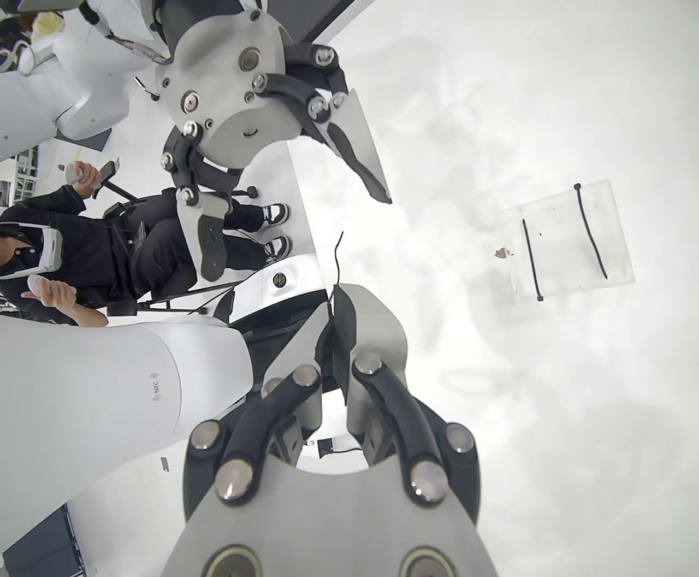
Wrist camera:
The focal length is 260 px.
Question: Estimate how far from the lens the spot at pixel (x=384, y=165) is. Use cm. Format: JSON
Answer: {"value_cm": 36.2}

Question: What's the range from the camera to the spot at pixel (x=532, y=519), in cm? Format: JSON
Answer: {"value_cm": 26.8}

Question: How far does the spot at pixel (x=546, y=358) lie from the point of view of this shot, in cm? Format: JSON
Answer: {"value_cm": 26.5}

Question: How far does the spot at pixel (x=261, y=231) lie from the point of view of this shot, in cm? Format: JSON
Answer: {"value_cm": 116.2}

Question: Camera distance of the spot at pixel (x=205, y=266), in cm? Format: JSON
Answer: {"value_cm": 15.9}

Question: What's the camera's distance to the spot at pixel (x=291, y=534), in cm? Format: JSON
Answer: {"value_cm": 5.1}

